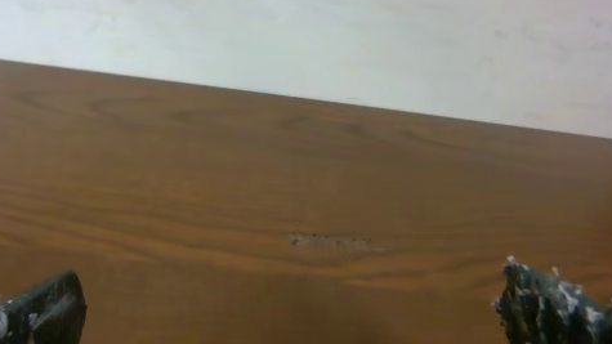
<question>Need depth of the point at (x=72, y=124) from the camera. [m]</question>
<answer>0.448 meters</answer>
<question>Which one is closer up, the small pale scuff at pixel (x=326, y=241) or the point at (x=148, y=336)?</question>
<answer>The point at (x=148, y=336)</answer>
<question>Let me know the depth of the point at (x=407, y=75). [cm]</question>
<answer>56.8 centimeters</answer>
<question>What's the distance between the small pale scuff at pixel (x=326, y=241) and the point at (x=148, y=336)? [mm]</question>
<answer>156 millimeters</answer>
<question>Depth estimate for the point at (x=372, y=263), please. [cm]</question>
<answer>34.1 centimeters</answer>
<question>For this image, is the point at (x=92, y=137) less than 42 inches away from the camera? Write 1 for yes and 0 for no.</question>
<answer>1</answer>
